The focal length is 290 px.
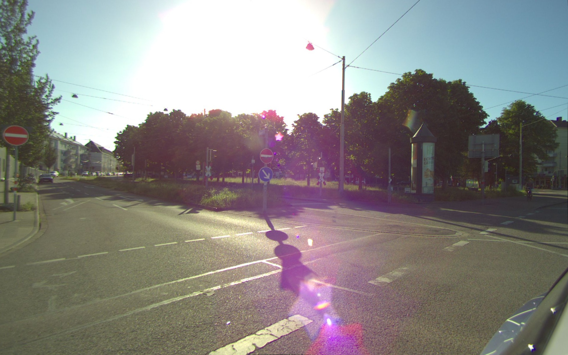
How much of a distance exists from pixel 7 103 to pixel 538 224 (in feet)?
67.9

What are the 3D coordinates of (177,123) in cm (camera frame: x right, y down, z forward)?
(-1707, -806, 4874)

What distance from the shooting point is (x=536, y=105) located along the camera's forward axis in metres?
50.1

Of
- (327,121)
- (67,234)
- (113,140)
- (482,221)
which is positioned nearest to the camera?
(67,234)

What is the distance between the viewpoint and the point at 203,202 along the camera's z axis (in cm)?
1444

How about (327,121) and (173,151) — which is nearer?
(327,121)

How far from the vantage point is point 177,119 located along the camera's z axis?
49319mm

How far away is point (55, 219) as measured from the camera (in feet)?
32.9

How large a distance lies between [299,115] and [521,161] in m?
41.2

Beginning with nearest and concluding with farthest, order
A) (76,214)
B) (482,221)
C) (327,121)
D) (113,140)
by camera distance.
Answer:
(482,221)
(76,214)
(327,121)
(113,140)

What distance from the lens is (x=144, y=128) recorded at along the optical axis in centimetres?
5695

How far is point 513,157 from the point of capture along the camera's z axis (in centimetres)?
4838

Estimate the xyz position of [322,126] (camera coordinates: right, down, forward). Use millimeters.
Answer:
(4268, -4659, 29975)

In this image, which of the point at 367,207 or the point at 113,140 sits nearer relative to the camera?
the point at 367,207

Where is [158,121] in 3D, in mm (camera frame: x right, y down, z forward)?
(-20464, -8546, 49431)

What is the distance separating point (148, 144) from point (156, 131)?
28.3 feet

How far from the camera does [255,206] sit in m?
14.3

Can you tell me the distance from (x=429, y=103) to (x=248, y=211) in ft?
78.7

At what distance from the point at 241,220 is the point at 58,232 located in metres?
5.13

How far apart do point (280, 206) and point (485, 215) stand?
358 inches

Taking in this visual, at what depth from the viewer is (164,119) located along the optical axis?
4988 centimetres

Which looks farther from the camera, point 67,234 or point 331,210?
point 331,210

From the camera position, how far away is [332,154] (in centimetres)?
2837
